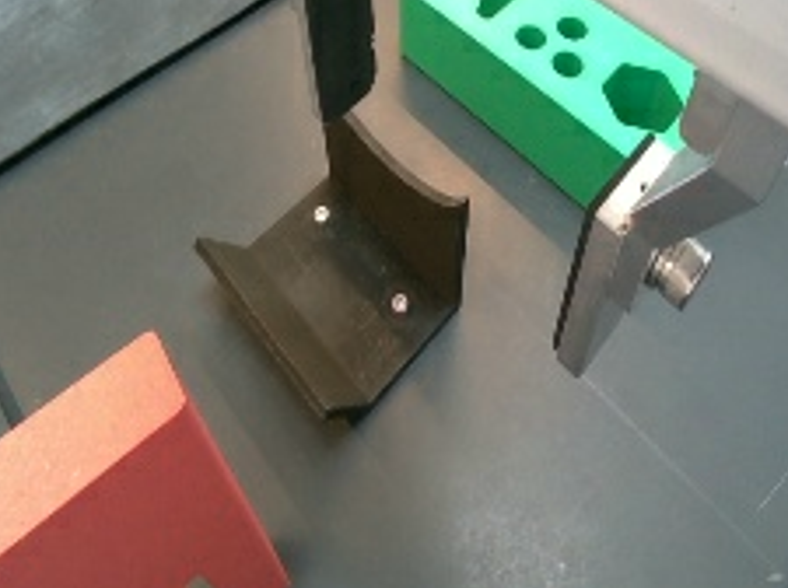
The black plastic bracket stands 59 mm high.
